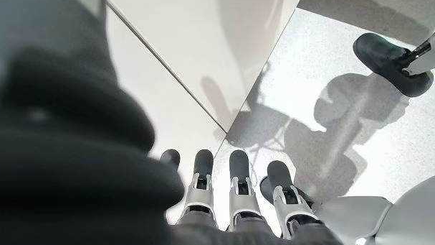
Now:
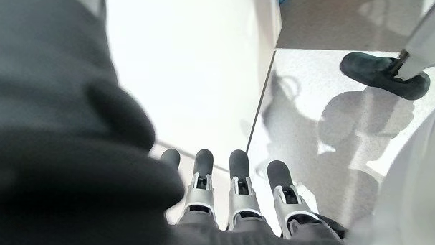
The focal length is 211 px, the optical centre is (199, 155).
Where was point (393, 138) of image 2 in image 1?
[379, 129]
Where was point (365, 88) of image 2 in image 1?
[371, 73]
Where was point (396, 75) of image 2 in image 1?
[405, 68]
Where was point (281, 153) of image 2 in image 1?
[272, 120]
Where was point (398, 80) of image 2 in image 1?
[405, 73]
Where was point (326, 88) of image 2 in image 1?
[334, 63]
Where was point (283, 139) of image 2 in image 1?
[277, 106]
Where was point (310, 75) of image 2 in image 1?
[322, 46]
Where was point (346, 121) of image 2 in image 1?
[342, 103]
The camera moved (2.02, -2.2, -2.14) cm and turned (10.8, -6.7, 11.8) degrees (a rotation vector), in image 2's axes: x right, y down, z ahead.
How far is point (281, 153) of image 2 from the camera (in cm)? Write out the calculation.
In image 1: (272, 120)
Lens distortion: small
Without the rotation = (272, 120) rotated by (-10.8, 6.7, -11.8) degrees = (294, 142)
Shift in x = 294 − 281 = 13 px
Pixels from centre = 294 − 199 = 95 px
Depth = (focal length × move right − pixels from centre × move ahead) / shift = (211 × 2.02 − 95 × (-2.14)) / 13 = (426.22 − (-203.3)) / 13 = 629.52 / 13 = 48.4 cm
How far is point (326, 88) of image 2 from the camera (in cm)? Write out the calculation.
In image 1: (334, 63)
Lens distortion: small
Without the rotation = (334, 63) rotated by (-10.8, 6.7, -11.8) degrees = (341, 74)
Shift in x = 341 − 326 = 15 px
Pixels from centre = 341 − 199 = 142 px
Depth = (focal length × move right − pixels from centre × move ahead) / shift = (211 × 2.02 − 142 × (-2.14)) / 15 = (426.22 − (-303.88)) / 15 = 730.1 / 15 = 48.7 cm
